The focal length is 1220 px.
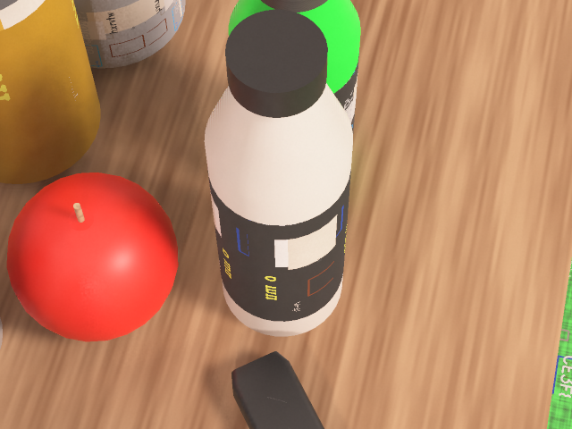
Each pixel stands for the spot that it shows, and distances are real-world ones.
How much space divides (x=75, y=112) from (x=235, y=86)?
0.494ft

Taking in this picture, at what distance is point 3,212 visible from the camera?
50.9cm

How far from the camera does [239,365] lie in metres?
0.47

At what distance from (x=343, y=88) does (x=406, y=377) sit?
0.12 meters

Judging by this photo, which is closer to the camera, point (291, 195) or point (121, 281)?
point (291, 195)

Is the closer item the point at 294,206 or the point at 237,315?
the point at 294,206

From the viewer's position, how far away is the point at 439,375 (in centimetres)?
47.2

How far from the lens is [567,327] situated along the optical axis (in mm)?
1181

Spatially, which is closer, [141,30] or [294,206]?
[294,206]

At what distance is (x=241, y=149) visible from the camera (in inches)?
14.81

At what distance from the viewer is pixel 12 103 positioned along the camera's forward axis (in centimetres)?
45.8

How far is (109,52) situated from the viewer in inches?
20.72

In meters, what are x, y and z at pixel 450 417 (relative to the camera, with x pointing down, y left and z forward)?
(0.077, -0.063, 0.464)

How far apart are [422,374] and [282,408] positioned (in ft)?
0.19

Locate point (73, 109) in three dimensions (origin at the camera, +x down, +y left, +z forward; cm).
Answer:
(-4.2, 8.5, 48.7)

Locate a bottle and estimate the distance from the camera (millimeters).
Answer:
[279, 175], 378 millimeters

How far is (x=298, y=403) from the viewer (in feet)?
1.48

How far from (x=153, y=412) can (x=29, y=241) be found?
8.2 cm
